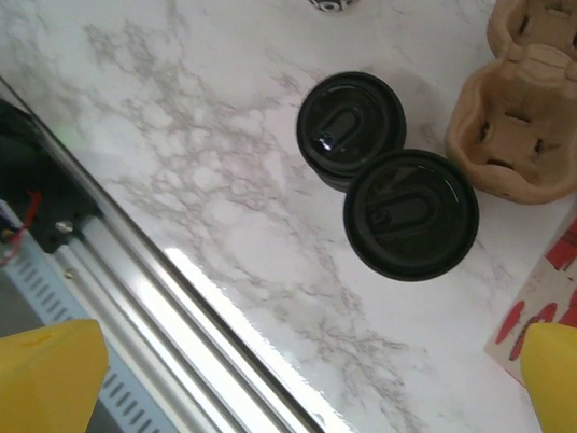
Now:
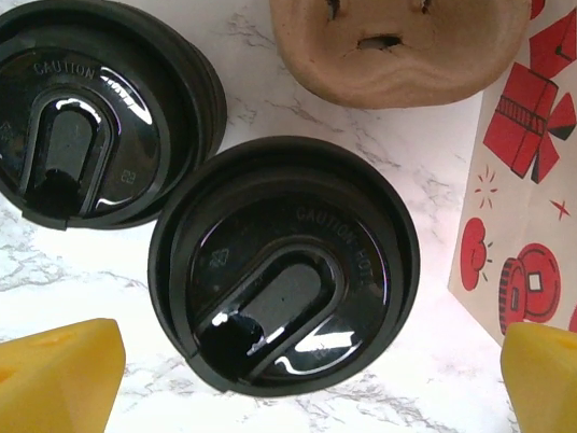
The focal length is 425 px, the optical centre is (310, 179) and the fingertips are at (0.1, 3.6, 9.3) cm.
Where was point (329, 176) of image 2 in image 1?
[451, 177]
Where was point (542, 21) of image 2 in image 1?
out of view
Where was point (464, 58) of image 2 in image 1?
[543, 184]
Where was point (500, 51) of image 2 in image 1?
[564, 185]
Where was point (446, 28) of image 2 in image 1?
[541, 172]
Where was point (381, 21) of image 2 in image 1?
[505, 155]
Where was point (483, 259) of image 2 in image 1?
[515, 322]
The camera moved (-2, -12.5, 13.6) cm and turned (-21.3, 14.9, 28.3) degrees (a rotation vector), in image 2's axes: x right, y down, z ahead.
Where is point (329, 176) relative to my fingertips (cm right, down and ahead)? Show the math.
Same point in image 1: (451, 177)
Lens distortion: small
Corrected for the turn = (451, 177) rotated by (21.3, -14.9, -28.3) degrees = (288, -24)
Parallax in y = -24 − 176 = -200 px
Pixels from centre = -24 − 179 = -203 px
Depth = (focal length × move down − pixels from centre × move ahead) ÷ parallax = (425 × (-12.5) − (-203) × 13.6) ÷ (-200) = (-5312.5 − (-2760.8)) ÷ (-200) = -2551.7 ÷ (-200) = 12.8 cm
Right of the camera = (x − centre x) × depth ÷ focal length = (329 − 310) × 12.8 ÷ 425 = 0.6 cm
Down from the camera = (y − centre y) × depth ÷ focal length = (176 − 179) × 12.8 ÷ 425 = -0.1 cm
From the fingertips = (right, down, depth) − fingertips = (0.6, -0.1, 12.8) − (0.1, 3.6, 9.3) = (0.5, -3.7, 3.5) cm
Between the fingers? no
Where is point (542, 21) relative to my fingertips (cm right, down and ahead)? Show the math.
Same point in image 1: out of view, so can't triangulate
Estimated depth ≈ 19.8 cm
Right of the camera ≈ 10.9 cm
Down from the camera ≈ -7.5 cm
From the fingertips = (right, down, depth) − fingertips = (10.9, -7.5, 19.8) − (0.1, 3.6, 9.3) = (10.8, -11.1, 10.5) cm
Between the fingers? no
